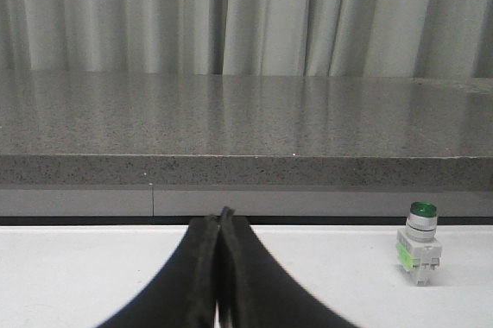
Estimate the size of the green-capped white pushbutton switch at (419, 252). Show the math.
Physical size ≈ 8.4 cm
Edge pixels: (419, 202), (419, 285)
Size in pixels = 285 − 202 = 83 px
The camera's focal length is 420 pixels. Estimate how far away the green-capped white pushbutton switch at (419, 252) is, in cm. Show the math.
Distance = focal length × physical size ÷ size in pixels = 420 × 8.4 ÷ 83 = 42.5 cm
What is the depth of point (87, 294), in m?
0.412
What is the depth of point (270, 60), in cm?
111.4
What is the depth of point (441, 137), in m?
0.589
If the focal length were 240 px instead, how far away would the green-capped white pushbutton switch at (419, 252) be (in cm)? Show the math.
Distance = focal length × physical size ÷ size in pixels = 240 × 8.4 ÷ 83 = 24.3 cm
